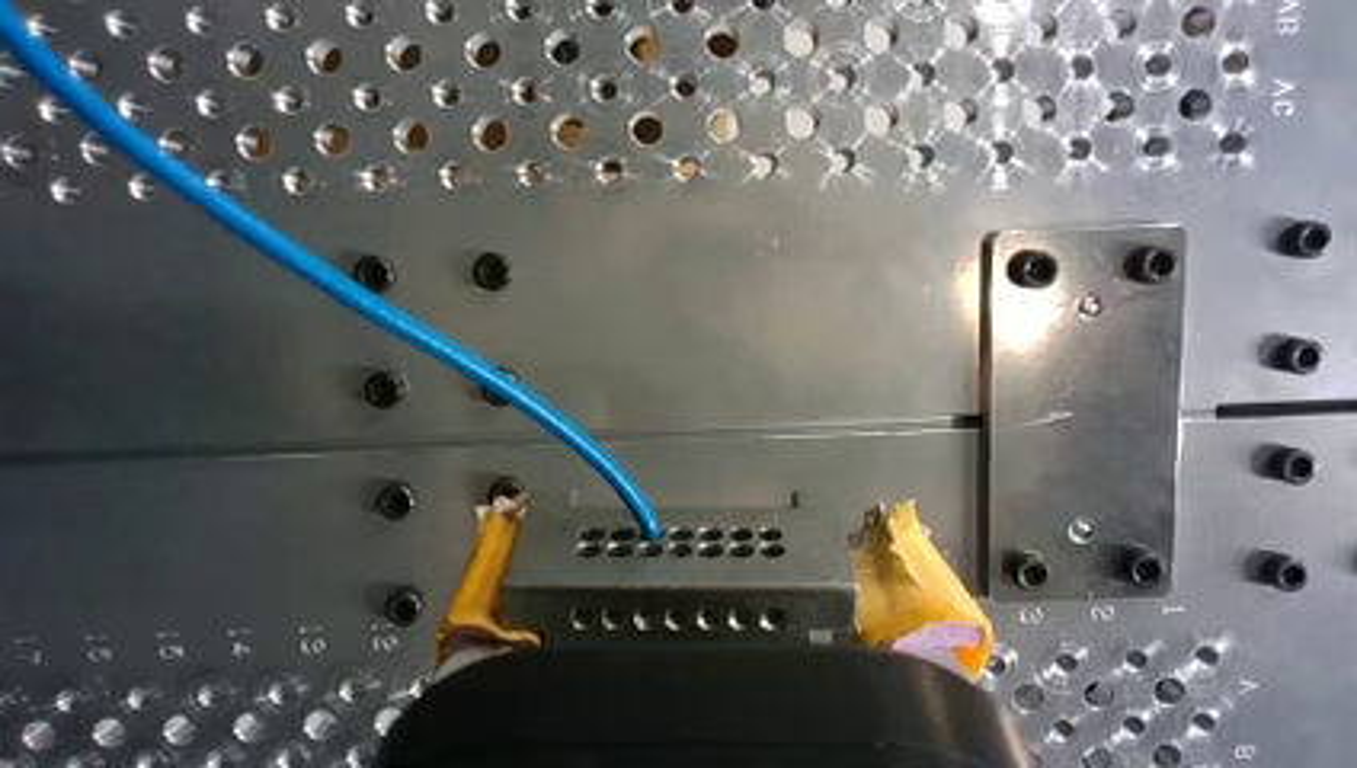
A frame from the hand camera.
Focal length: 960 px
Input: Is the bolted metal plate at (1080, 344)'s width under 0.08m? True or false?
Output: true
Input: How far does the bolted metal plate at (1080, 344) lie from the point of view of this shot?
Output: 25.2cm
